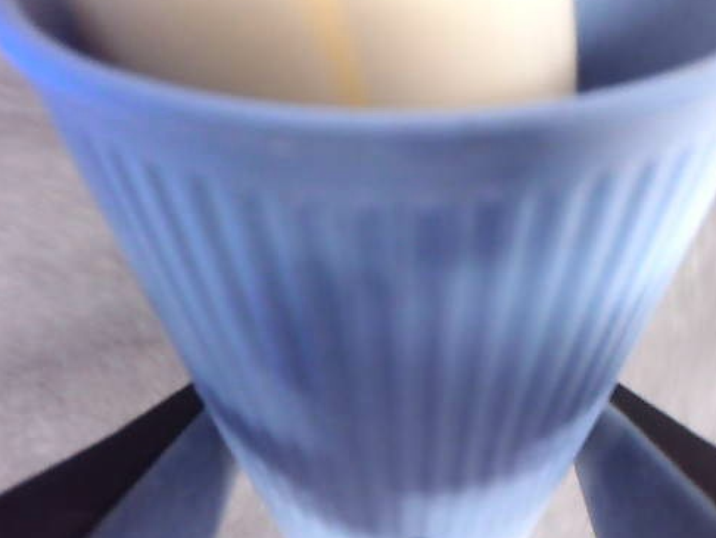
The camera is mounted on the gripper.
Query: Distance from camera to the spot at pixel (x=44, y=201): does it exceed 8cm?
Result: Yes.
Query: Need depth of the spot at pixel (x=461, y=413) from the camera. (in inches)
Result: 3.0
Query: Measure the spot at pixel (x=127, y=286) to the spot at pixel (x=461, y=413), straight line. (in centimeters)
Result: 15.2
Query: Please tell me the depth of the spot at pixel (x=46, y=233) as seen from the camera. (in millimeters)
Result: 184
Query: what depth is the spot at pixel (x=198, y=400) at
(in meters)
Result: 0.106
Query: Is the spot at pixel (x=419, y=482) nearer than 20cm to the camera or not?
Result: Yes.
